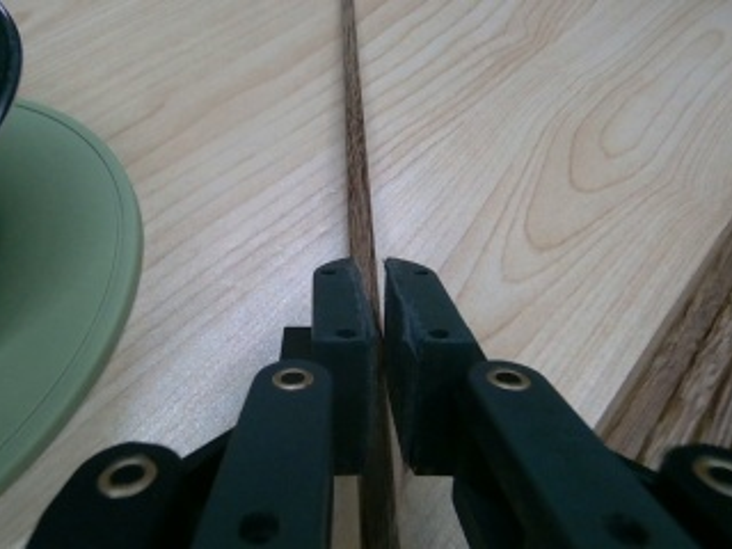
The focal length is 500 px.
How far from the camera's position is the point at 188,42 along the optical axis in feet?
0.631

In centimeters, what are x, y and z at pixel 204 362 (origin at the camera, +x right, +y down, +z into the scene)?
(-3.9, 2.1, 11.5)

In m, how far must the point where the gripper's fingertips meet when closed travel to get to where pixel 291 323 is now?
0.021

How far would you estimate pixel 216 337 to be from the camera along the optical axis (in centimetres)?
11.9

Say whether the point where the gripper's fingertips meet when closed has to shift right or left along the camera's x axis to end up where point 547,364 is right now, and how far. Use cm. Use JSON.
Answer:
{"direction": "right", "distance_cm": 4.4}

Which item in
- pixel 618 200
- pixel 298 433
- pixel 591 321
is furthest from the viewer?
pixel 618 200

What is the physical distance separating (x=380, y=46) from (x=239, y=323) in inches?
5.23

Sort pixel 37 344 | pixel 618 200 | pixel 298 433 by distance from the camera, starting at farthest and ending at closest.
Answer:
pixel 618 200 > pixel 37 344 > pixel 298 433

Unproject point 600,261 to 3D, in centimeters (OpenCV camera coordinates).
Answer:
(6.4, -0.3, 14.3)

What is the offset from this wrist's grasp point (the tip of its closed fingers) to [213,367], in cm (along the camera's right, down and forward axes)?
(-3.5, 1.4, 0.1)

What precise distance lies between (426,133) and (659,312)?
0.087 meters

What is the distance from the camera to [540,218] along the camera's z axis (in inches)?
5.92

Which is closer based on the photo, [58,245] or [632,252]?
[58,245]

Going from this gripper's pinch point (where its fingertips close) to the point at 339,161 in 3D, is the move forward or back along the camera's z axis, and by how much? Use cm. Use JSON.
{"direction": "forward", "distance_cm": 4.4}

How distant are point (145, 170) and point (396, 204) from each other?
7.9cm

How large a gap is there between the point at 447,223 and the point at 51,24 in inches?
7.28

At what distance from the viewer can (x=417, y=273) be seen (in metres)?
0.098

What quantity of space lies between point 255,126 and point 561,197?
100 mm

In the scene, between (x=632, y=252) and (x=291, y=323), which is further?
(x=632, y=252)

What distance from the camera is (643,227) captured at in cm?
15.2

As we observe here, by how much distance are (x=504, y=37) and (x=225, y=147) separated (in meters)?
0.126

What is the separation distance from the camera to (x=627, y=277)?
140 mm

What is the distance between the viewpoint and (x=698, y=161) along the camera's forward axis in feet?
0.560

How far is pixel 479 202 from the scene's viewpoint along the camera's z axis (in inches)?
5.99

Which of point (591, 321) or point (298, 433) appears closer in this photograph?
point (298, 433)

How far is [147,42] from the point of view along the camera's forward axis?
19.1cm

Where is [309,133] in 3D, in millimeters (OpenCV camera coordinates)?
(-19, -47, 165)
